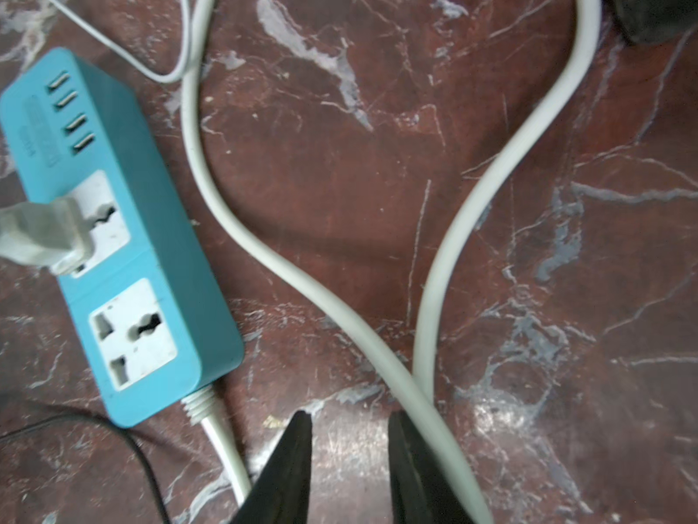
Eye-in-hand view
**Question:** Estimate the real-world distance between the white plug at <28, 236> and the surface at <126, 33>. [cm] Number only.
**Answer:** 12.3

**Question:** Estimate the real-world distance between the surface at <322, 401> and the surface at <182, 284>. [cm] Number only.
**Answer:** 7.9

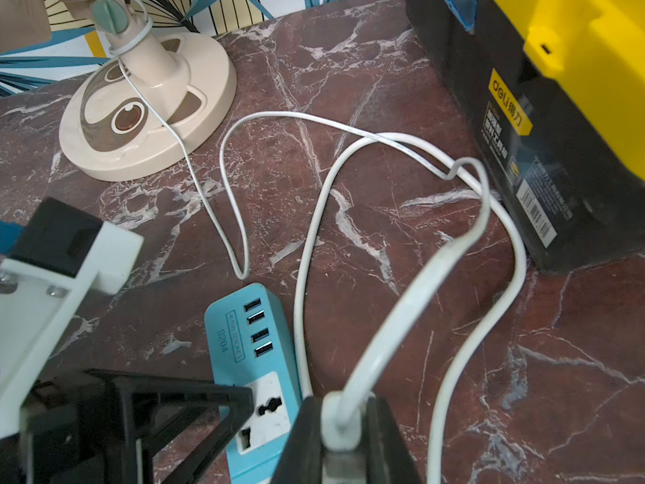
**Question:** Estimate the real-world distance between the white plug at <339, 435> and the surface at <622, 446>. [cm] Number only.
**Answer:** 20.6

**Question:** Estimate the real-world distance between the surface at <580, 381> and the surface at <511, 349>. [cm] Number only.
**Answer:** 4.1

